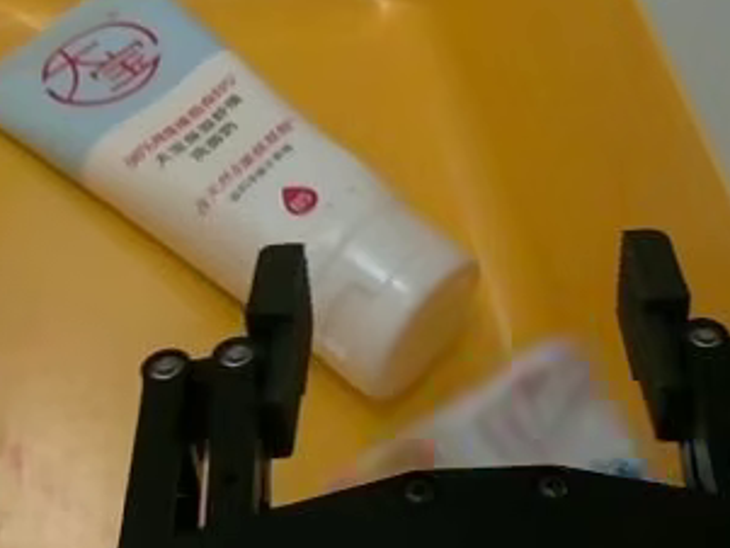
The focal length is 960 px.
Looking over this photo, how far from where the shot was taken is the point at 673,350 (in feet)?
0.503

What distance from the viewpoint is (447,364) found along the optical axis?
282 millimetres

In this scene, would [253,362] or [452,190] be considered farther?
[452,190]

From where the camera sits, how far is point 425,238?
0.262 m

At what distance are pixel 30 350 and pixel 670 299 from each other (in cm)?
18.9

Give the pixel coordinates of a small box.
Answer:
[508,418]

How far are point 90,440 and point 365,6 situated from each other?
180 millimetres

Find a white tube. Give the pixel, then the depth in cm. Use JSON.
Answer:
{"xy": [212, 175], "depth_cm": 27.3}

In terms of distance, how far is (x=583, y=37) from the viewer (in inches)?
9.05

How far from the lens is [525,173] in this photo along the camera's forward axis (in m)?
0.280

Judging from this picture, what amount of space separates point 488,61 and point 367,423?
117mm

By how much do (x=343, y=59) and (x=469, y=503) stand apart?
0.794 ft

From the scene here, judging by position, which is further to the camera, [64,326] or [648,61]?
[64,326]

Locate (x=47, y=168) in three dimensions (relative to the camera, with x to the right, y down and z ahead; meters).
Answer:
(-0.099, -0.034, 0.305)

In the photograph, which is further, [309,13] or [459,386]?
[309,13]

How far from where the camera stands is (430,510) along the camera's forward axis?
0.392 ft

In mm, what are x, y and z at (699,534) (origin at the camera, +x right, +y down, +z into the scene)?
(40, 31, 113)

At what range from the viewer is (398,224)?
26.2 centimetres

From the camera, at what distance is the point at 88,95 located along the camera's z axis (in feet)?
0.974
